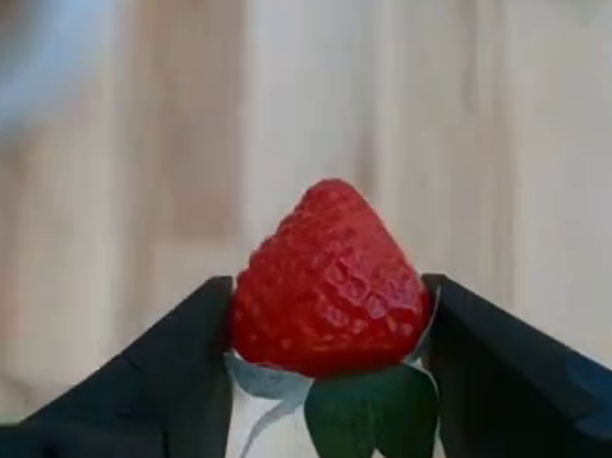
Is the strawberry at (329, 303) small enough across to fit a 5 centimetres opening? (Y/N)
Y.
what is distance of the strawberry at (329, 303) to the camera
~0.085 metres.
